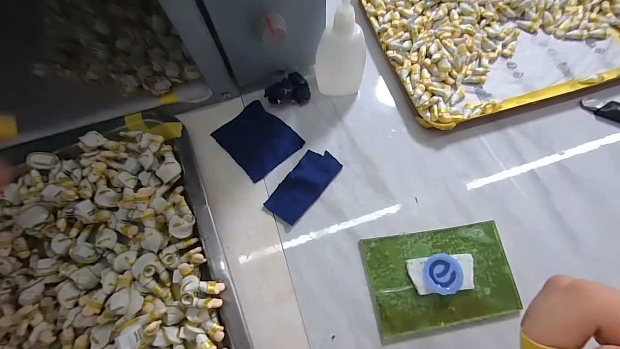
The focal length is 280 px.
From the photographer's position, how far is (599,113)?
0.244m

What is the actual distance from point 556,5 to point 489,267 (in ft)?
0.886

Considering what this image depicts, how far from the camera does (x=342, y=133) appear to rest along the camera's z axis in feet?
0.834

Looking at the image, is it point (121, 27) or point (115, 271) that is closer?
point (115, 271)

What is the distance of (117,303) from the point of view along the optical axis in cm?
17.8

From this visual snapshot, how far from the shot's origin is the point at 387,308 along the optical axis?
0.656 feet

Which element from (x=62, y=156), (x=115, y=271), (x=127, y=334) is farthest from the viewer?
(x=62, y=156)

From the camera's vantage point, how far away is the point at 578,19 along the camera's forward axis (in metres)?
0.273

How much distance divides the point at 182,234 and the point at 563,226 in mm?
293

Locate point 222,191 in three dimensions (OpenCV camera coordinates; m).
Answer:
(-0.075, 0.015, 0.238)

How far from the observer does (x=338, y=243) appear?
221mm

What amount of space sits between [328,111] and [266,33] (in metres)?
0.090

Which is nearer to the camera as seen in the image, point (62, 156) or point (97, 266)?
point (97, 266)

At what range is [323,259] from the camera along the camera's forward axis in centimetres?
21.8

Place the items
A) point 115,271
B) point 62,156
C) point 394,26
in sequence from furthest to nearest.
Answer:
1. point 394,26
2. point 62,156
3. point 115,271

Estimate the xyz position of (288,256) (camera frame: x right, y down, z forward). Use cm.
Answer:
(-1.7, 6.5, 22.0)

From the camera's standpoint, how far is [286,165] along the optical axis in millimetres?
247

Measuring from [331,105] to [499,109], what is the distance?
0.152 m

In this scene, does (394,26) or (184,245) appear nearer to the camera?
(184,245)

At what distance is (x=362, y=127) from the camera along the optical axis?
10.01 inches

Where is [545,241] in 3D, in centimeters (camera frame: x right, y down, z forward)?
(18.2, 5.2, 21.3)

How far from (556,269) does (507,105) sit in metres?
0.142

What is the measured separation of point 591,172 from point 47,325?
43.3cm
